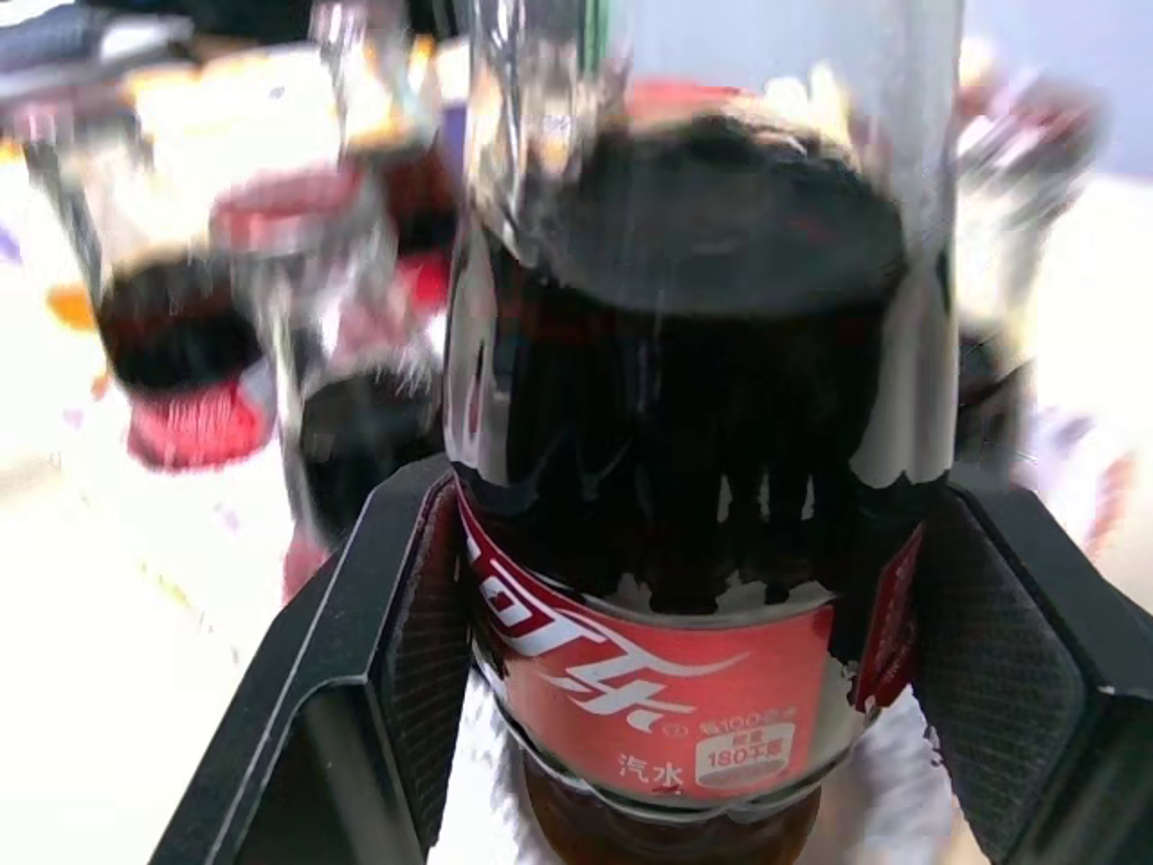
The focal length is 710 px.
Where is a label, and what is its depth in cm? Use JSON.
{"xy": [658, 712], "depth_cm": 6.8}
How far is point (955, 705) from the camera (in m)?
0.072
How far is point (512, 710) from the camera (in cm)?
8.4
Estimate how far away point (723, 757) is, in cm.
7.1
